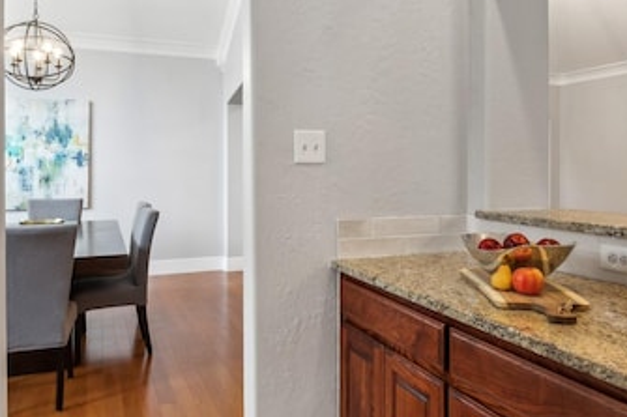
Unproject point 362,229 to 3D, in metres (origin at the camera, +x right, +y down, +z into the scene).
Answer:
(0.19, 0.07, 2.13)

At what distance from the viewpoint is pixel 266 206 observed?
6.53 feet

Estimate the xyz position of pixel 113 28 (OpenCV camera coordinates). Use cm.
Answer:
(-218, -197, 586)

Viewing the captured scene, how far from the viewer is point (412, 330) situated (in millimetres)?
1613

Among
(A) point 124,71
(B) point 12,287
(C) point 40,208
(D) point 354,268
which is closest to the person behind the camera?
(D) point 354,268

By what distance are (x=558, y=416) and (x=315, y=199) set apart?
1.14 metres

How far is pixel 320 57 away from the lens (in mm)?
2020

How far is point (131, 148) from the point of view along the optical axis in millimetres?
6183

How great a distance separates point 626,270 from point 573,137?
603cm

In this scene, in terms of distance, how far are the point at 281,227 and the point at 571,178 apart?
6.16 metres

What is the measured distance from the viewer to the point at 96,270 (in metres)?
3.40

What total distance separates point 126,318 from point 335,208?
3.13m

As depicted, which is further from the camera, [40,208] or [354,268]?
[40,208]

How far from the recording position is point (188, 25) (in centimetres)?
593

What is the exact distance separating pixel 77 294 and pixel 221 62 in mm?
3806

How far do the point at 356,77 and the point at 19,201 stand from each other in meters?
4.89

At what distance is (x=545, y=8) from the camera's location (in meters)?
2.21

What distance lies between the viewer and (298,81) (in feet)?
6.54

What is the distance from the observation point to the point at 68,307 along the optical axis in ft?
9.93

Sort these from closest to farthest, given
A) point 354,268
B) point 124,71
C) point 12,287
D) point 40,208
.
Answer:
point 354,268, point 12,287, point 40,208, point 124,71

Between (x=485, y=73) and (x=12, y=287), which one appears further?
(x=12, y=287)

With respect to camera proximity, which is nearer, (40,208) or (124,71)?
(40,208)

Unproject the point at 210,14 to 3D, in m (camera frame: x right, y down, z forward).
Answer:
(-1.12, -2.13, 5.81)
